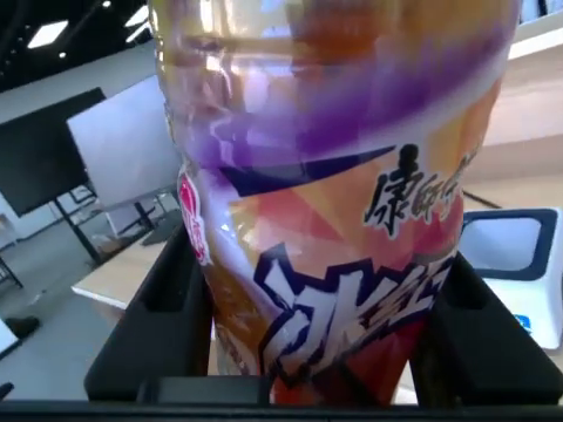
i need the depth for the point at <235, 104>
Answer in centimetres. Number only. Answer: 5.6
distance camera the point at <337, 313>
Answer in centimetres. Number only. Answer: 7.2
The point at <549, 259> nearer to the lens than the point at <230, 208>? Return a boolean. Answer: false
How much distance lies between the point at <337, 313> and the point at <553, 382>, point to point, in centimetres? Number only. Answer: 3.8
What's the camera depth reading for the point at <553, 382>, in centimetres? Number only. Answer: 6.6
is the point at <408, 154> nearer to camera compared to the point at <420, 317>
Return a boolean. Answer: true
